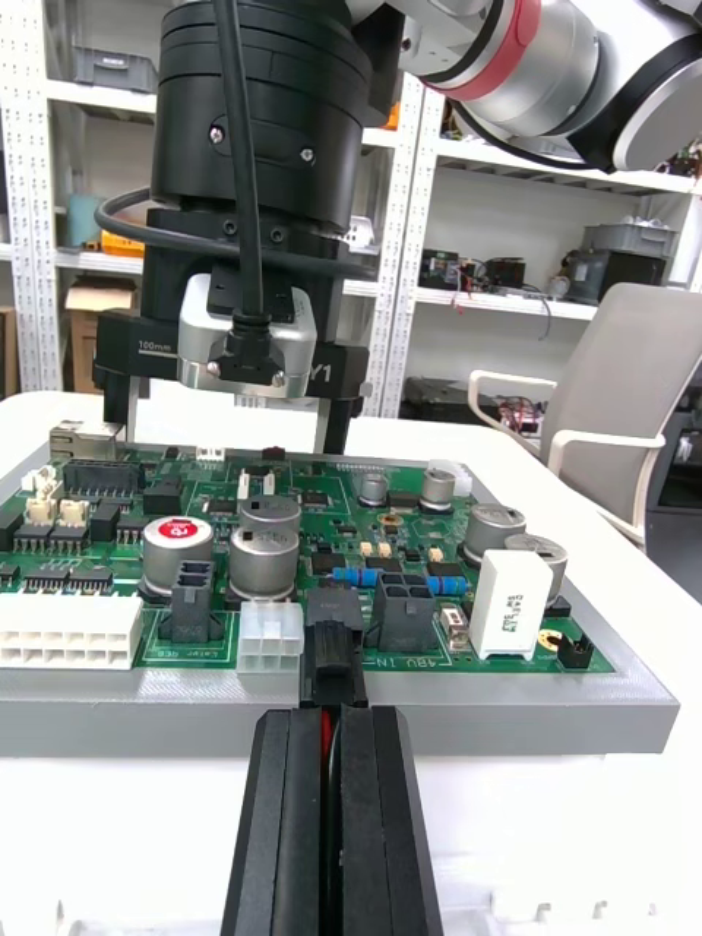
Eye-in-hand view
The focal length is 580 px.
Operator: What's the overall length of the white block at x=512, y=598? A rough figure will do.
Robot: 0.03 m
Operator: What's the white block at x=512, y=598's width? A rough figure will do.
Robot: 0.02 m
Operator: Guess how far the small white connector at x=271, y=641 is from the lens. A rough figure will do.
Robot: 0.14 m
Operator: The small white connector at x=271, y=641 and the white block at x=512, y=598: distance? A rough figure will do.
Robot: 0.06 m
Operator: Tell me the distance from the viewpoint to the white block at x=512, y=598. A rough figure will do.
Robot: 0.15 m
